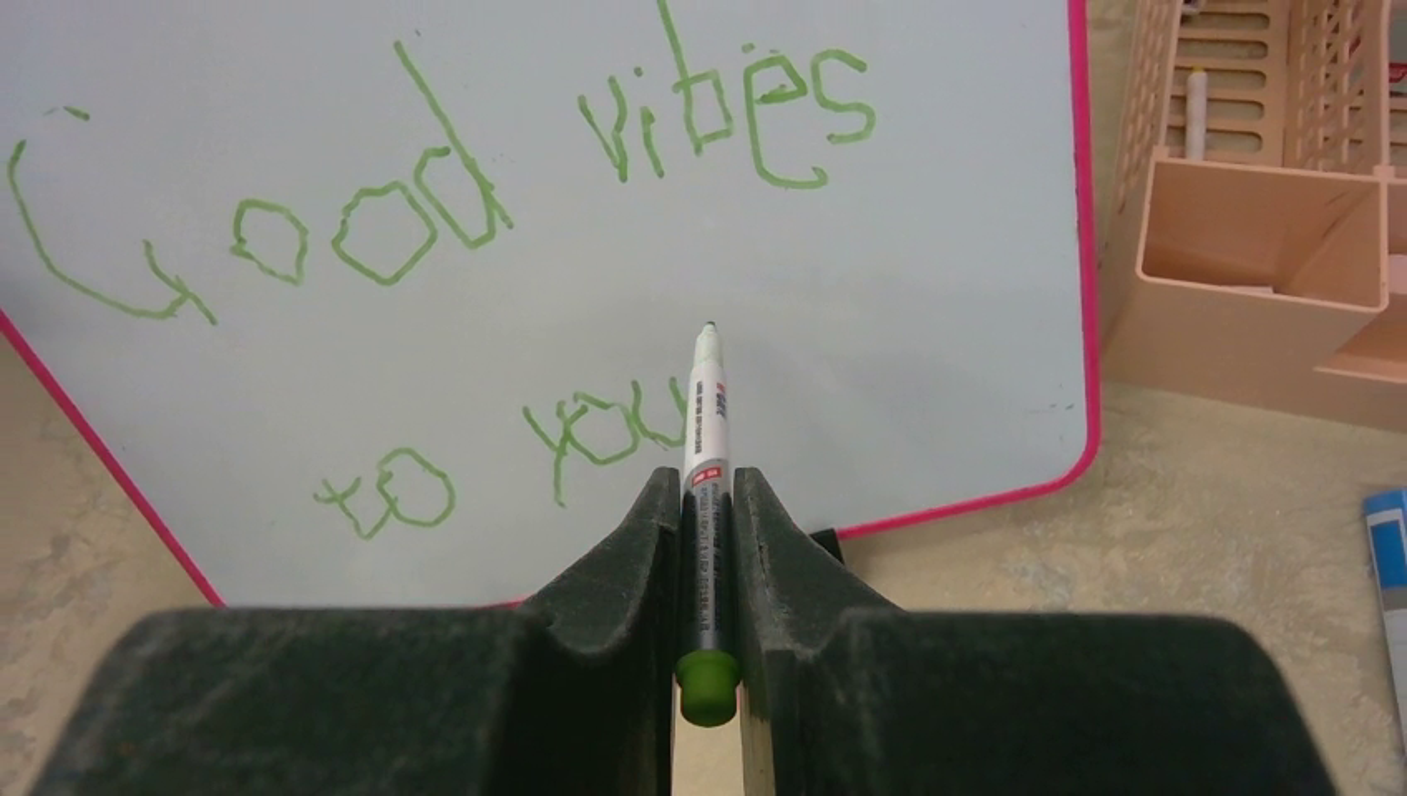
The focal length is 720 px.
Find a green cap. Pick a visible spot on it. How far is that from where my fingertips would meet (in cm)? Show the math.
Where the fingertips would meet: at (709, 484), depth: about 15.0 cm
Green cap: at (705, 670), depth: about 9.9 cm
Forward = object depth - fingertip depth = 9.9 - 15.0 = -5.1 cm
Right of the fingertips: about 0.0 cm
Down from the fingertips: about 2.1 cm
Straight-line distance = sqrt(forward^2 + right^2 + down^2) = sqrt((-5.1)^2 + 0.0^2 + 2.1^2) = 5.5 cm
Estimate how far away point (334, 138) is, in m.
0.25
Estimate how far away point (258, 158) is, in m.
0.25
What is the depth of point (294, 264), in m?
0.27
